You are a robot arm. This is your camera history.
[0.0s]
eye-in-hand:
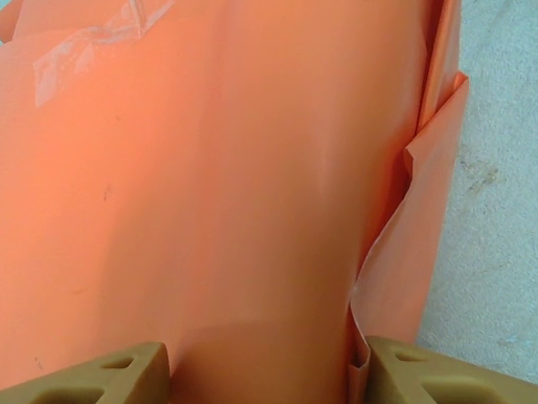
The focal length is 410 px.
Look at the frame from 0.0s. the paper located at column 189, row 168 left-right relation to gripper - Left
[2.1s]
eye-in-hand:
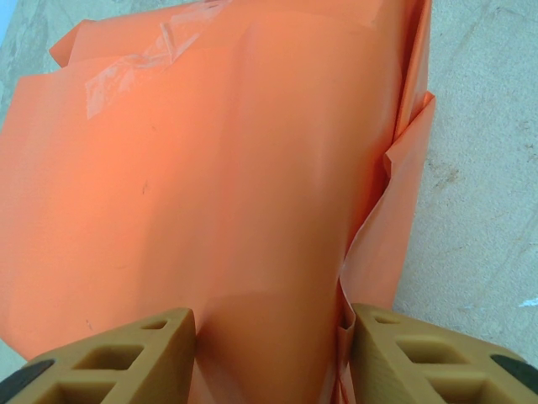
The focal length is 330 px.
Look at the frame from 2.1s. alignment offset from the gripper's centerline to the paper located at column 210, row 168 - Left 1.7 cm and up 3.8 cm
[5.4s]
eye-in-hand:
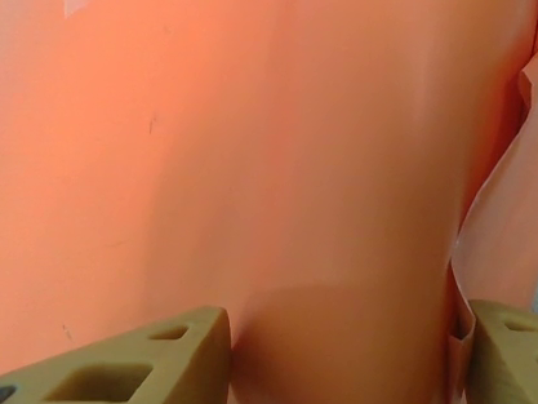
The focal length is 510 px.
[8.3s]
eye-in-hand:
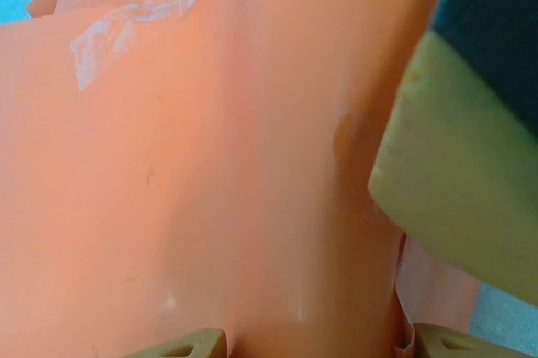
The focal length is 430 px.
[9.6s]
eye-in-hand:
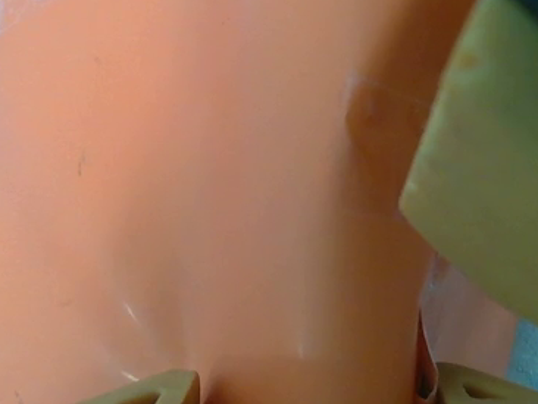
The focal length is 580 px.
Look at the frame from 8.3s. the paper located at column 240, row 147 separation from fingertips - 4.6 cm
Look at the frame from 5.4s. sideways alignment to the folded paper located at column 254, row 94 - Left 1.7 cm
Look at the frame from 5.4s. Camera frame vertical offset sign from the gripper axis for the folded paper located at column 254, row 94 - Up
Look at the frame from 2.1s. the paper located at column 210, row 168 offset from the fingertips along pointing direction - 2.1 cm
